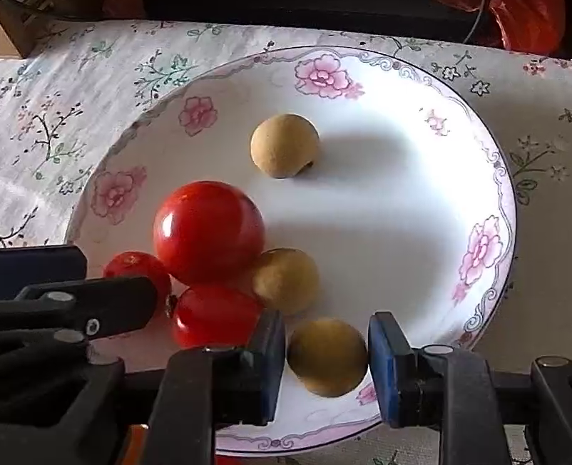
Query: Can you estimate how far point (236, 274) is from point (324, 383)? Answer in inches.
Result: 2.8 in
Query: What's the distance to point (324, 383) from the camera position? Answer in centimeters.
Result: 13.4 cm
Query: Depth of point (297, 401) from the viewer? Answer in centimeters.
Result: 17.6 cm
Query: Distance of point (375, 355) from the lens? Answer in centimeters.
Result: 12.1 cm
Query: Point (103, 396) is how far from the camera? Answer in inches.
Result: 3.1 in
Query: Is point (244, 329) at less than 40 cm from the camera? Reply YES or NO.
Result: YES
